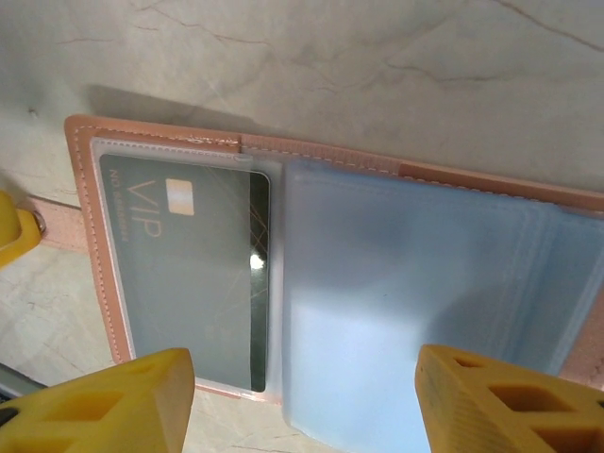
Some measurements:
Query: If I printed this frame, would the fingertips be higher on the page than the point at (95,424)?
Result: Yes.
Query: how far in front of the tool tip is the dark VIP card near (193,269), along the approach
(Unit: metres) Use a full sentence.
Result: Along the tool axis, the dark VIP card near (193,269) sits beyond the tool tip by 0.033 m.
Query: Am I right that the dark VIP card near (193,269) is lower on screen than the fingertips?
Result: No.
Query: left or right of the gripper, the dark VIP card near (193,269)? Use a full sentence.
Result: With respect to the fingers, the dark VIP card near (193,269) is located on the left.
